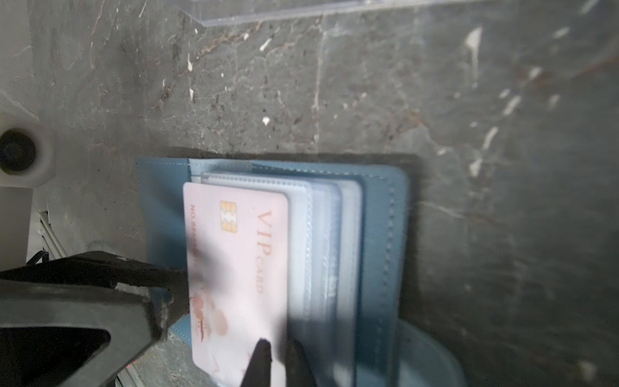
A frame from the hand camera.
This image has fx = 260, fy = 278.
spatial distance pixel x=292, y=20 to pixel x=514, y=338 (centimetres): 10.6
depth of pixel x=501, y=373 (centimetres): 6.7
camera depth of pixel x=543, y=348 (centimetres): 6.3
